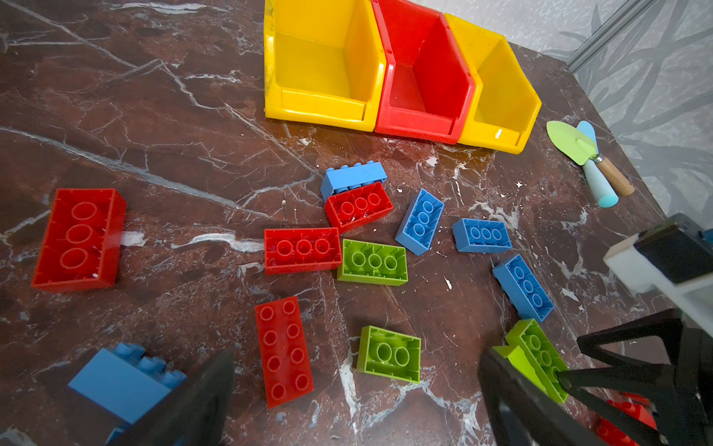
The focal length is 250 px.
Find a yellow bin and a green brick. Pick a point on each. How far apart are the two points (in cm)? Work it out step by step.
Yellow bin: at (325, 59), depth ≈ 35.1 cm
Green brick: at (390, 350), depth ≈ 20.5 cm
Offset in the image plane ≈ 31.9 cm
Depth offset = 35.1 - 20.5 = 14.6 cm
Total distance = √(offset in the image plane² + depth offset²) = √(31.9² + 14.6²) = 35.1 cm
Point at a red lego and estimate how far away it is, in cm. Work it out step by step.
Location: (280, 335)
Edges: (260, 356), (306, 347)
Span in the image = √((306 - 260)² + (356 - 347)²) = 47 px
True span ≈ 3.2 cm
Depth = focal length · true span / span in the image = 250 · 3.2 / 47 = 17.0 cm
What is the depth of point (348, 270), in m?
0.234
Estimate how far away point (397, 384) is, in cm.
21.6
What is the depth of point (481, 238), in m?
0.291
